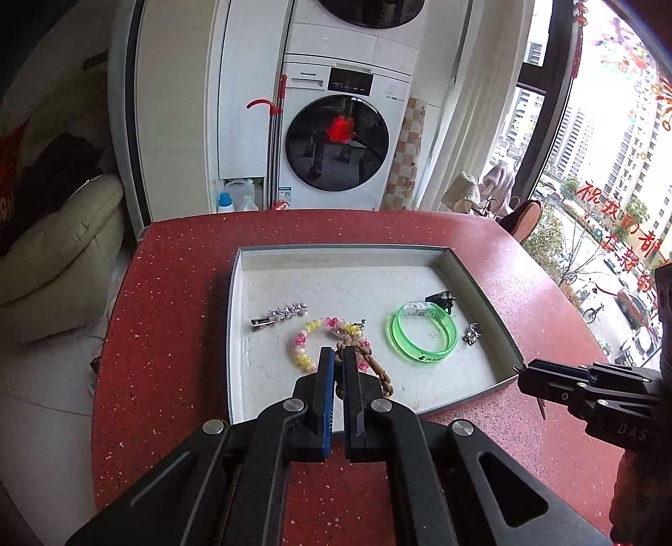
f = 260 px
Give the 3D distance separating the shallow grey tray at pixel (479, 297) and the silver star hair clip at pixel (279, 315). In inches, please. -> 9.6 inches.
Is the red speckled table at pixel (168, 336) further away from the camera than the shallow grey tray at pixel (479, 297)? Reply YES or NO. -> NO.
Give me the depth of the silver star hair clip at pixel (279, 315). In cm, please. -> 25.7 centimetres.
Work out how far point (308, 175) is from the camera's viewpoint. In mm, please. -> 1164 millimetres.
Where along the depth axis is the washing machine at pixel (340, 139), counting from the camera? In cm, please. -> 106.5 centimetres.
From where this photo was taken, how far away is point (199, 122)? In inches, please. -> 24.4 inches.
